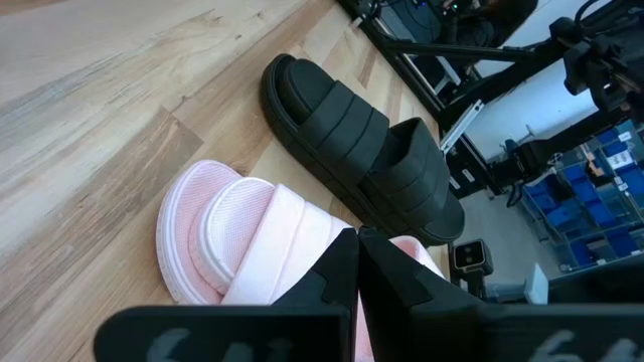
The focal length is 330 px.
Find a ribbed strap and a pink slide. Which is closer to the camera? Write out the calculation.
Ribbed strap: at (345, 127), depth ≈ 32.5 cm
Pink slide: at (245, 236), depth ≈ 19.6 cm
Depths: 19.6 < 32.5
Closer: pink slide
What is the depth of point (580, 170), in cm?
393.3
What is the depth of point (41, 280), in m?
0.15
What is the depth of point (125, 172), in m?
0.20
